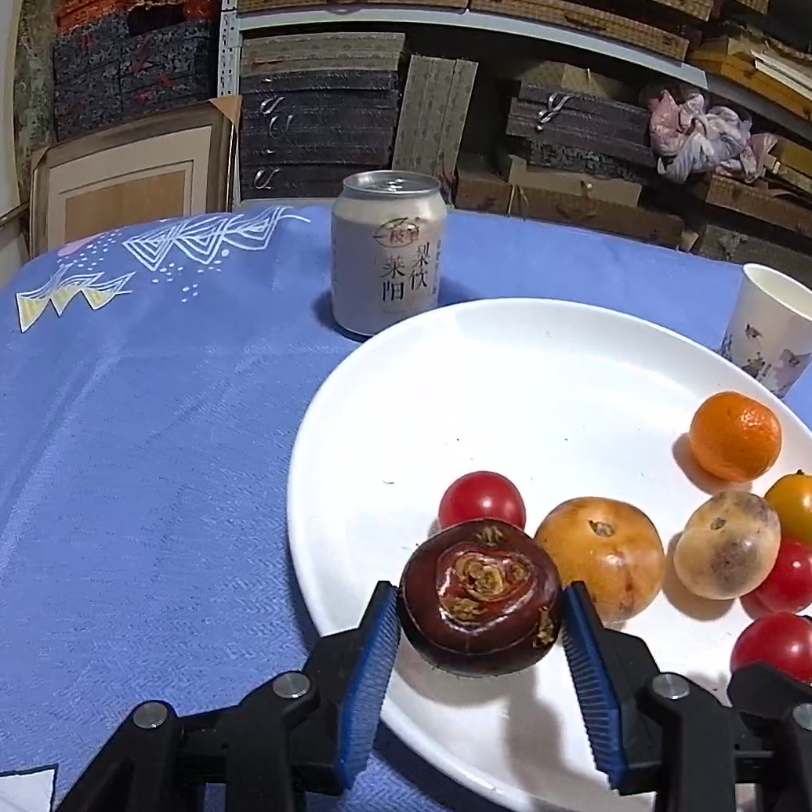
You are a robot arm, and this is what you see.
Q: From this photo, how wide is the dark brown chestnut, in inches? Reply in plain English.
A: Around 1.5 in across.
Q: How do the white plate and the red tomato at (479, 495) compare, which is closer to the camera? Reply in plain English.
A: The red tomato is closest.
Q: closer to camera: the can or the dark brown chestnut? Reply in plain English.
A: The dark brown chestnut, it seems.
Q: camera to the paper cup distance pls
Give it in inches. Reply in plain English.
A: About 9.0 in from the camera.
